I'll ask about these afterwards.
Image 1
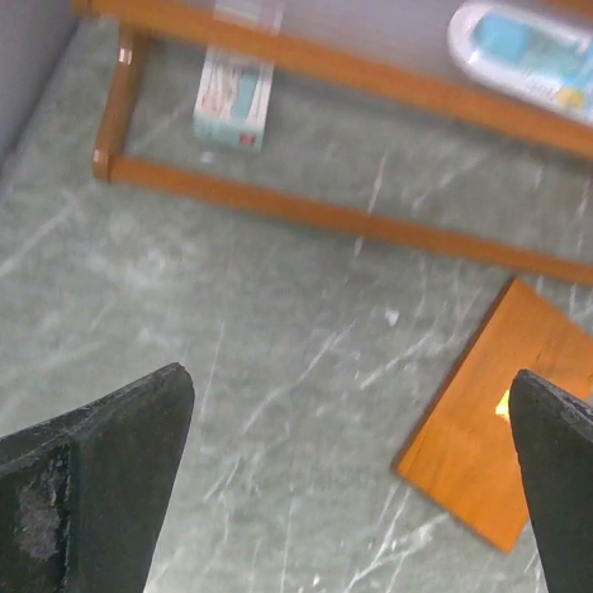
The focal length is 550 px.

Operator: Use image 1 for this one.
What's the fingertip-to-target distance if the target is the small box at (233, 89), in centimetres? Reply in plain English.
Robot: The straight-line distance between the gripper tips and the small box at (233, 89) is 35.8cm.
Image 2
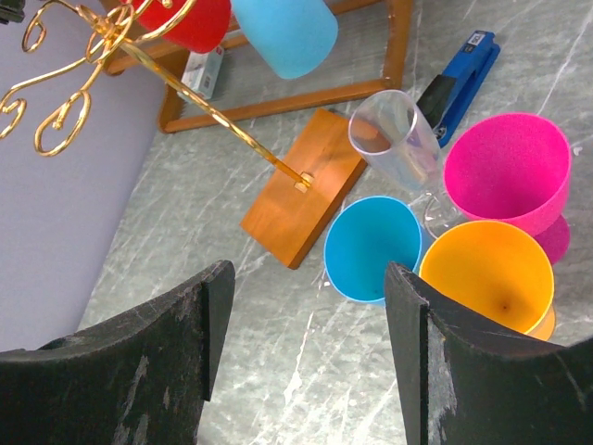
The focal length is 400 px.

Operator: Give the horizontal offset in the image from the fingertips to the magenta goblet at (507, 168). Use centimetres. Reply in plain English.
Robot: The horizontal offset in the image from the tool tip to the magenta goblet at (507, 168) is 15.8cm to the right.
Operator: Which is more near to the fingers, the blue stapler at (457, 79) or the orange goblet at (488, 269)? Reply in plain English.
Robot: Comparing the blue stapler at (457, 79) with the orange goblet at (488, 269), the fingertips are nearer to the orange goblet.
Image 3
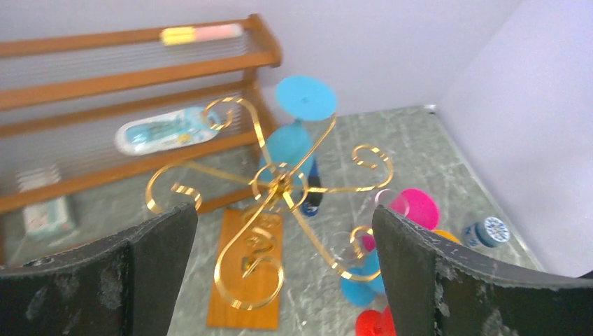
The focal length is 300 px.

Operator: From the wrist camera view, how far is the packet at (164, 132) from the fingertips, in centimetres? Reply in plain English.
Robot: From the end effector fingertips to the packet at (164, 132) it is 42.0cm.
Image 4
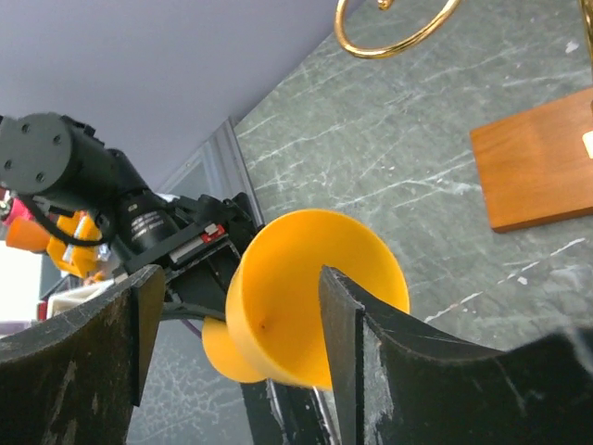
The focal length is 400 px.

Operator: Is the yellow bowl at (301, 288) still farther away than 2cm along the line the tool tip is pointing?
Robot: Yes.
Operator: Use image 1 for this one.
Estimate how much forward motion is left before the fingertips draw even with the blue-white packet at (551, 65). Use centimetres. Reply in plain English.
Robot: Along where the gripper points, the separation between its tips and the blue-white packet at (551, 65) is 30.7cm.
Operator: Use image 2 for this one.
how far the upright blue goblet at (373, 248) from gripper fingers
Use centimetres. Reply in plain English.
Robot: Measured at the fingertips, my distance to the upright blue goblet at (373, 248) is 22.6cm.
